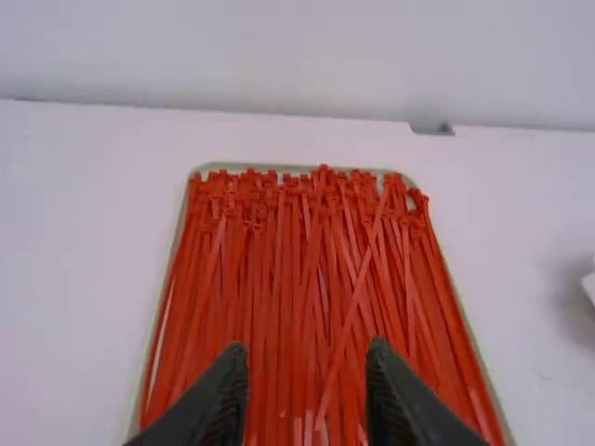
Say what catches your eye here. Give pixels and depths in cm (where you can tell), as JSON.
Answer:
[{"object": "cable ties", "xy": [297, 280]}, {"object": "tray", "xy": [209, 169], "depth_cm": 41.6}]

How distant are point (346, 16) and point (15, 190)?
0.428 metres

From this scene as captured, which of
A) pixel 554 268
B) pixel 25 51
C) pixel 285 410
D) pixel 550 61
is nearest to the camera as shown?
pixel 285 410

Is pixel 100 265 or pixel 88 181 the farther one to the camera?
pixel 88 181

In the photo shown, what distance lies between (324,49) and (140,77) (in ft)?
0.829

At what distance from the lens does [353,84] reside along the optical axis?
52.3 centimetres

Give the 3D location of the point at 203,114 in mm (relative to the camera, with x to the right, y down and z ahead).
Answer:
(-142, -155, 500)

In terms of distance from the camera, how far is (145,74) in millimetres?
488

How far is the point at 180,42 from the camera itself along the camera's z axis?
0.464 m

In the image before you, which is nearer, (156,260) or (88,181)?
(156,260)

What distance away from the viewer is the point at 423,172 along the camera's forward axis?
0.467 m

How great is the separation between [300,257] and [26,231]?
257 millimetres

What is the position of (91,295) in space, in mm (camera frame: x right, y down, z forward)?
(-177, 58, 298)

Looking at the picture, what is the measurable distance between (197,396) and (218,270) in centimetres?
26.1

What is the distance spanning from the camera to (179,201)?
0.382 m

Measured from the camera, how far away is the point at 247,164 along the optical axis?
16.58 inches

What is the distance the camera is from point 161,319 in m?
0.287

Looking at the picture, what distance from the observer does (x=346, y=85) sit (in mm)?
522
